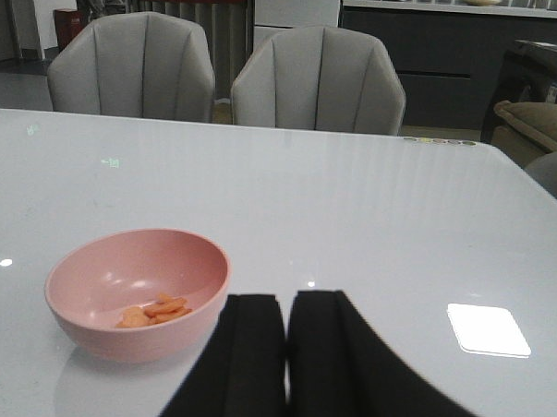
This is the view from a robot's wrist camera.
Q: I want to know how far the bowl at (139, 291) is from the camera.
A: The depth is 15.0in.
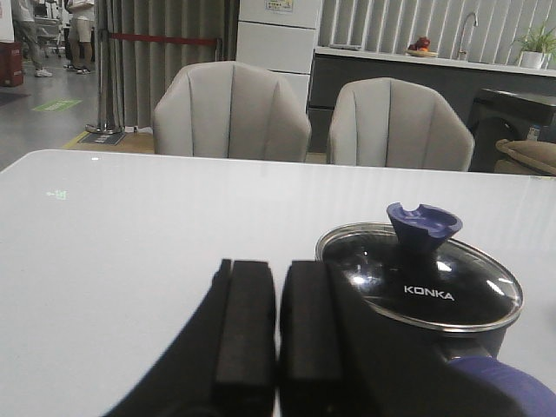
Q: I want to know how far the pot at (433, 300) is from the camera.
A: The depth is 12.4in.
